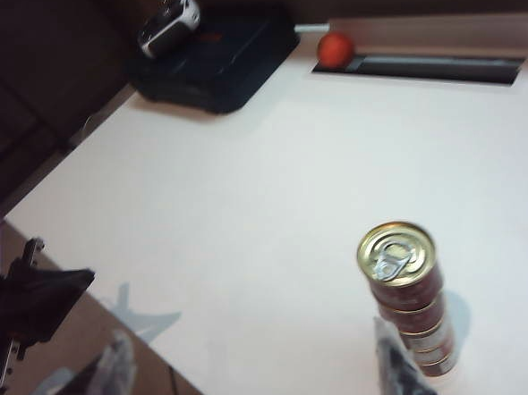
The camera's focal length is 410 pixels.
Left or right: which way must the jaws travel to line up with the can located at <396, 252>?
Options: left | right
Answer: right
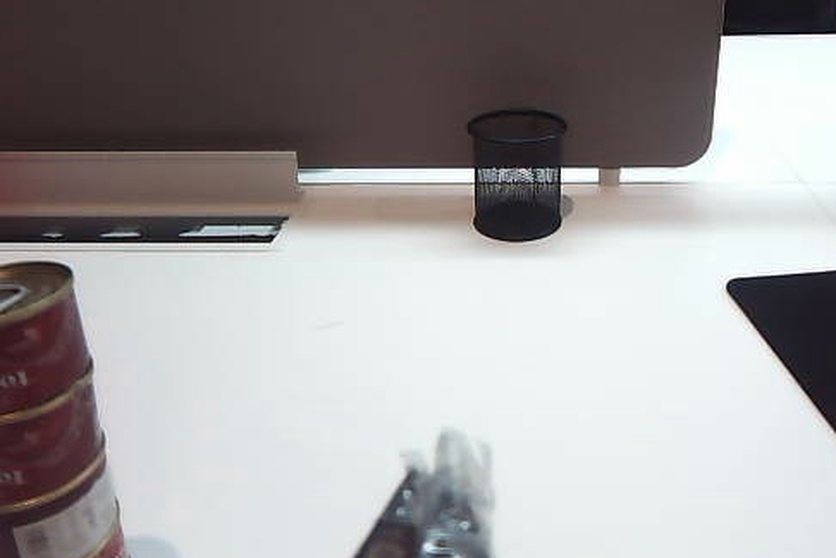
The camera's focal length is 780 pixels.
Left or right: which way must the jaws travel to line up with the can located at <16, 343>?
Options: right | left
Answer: left
